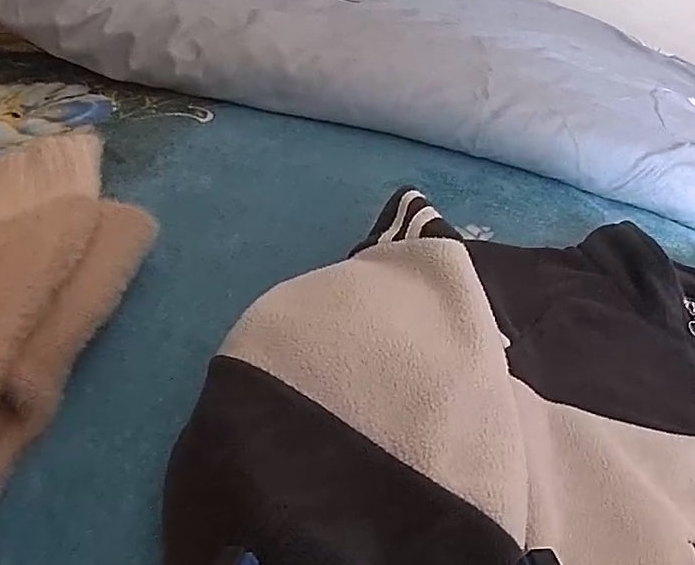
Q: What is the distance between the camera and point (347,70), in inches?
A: approximately 21.4 in
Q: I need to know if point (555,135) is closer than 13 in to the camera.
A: nope
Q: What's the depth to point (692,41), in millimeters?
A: approximately 1507 mm
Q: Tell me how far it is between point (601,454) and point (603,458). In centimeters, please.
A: approximately 0.3 cm
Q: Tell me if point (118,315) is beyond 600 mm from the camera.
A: nope
